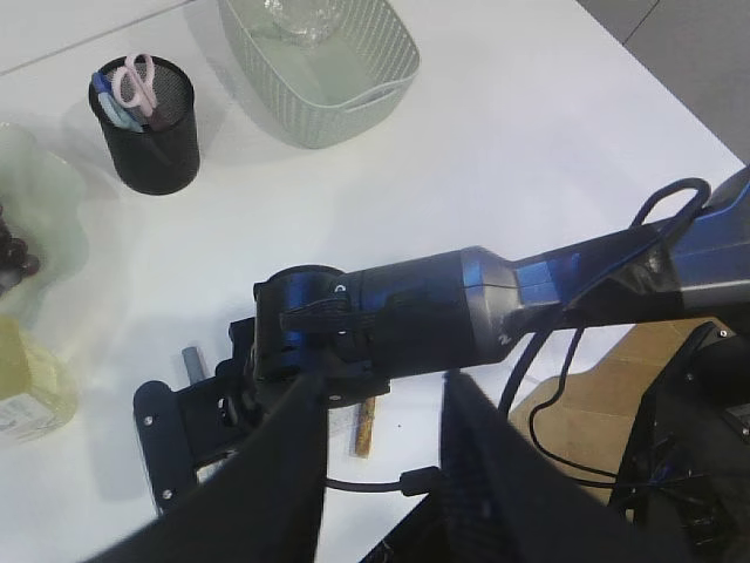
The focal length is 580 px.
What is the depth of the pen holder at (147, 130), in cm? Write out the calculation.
True span ≈ 8.5 cm
Edge pixels: (107, 146), (193, 112)
Span in pixels = √((193 − 107)² + (146 − 112)²) = 92 px
Depth = focal length × true span ÷ span in pixels = 580 × 8.5 ÷ 92 = 53.6 cm
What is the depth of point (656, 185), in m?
0.715
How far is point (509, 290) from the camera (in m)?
0.281
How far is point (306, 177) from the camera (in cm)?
61.4
